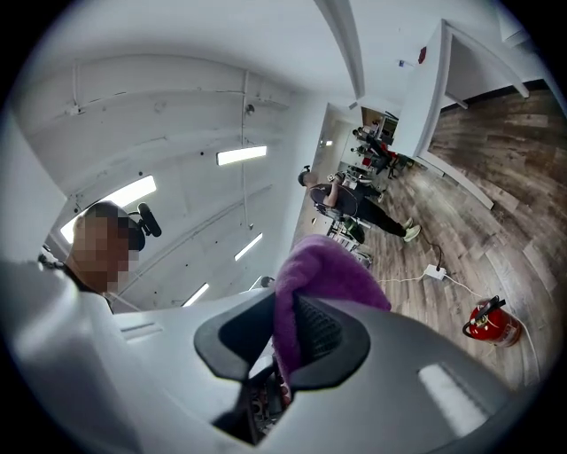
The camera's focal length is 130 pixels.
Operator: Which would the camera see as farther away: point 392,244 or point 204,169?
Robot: Point 204,169.
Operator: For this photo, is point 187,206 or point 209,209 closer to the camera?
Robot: Point 187,206.
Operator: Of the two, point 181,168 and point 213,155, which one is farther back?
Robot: Point 213,155.
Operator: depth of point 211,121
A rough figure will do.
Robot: 1.7 m.
